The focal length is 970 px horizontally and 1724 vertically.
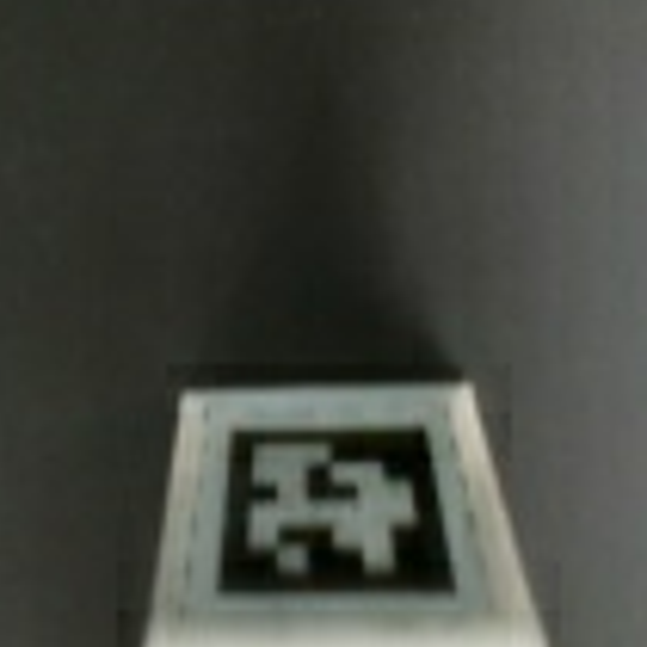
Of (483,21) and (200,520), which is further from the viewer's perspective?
(483,21)

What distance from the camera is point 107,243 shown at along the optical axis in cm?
9.9

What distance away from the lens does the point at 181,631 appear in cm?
6.8

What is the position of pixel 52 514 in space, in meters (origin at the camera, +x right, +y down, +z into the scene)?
(-0.029, 0.012, 0.104)

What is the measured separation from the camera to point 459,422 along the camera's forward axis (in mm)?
97

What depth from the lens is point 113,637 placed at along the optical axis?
107 mm

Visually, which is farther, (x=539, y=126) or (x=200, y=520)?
(x=539, y=126)

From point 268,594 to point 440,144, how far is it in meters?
0.04

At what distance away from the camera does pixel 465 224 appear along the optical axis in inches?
3.97

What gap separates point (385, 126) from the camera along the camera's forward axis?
0.323ft

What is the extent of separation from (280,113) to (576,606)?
45mm

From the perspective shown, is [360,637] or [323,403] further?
[323,403]

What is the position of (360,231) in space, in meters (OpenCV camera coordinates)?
(0.004, -0.005, 0.100)

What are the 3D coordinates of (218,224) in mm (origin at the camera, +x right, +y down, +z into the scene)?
(-11, -6, 99)

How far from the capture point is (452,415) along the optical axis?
99 millimetres

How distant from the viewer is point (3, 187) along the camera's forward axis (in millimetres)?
97

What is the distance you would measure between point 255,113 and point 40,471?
1.26 inches

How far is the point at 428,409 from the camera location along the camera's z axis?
0.10 meters

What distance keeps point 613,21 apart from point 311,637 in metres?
0.05

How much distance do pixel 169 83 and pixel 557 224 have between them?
0.04m
